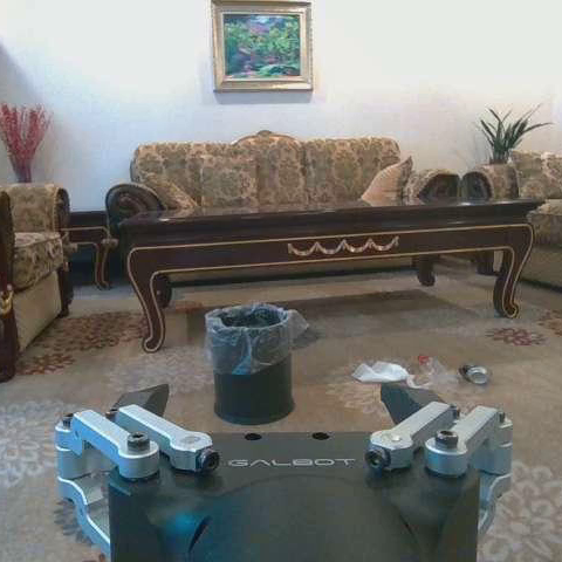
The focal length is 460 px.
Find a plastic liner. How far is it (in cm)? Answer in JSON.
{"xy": [248, 336], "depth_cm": 115.7}
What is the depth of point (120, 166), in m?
3.62
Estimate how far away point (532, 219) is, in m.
2.35
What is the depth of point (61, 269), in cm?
228.9
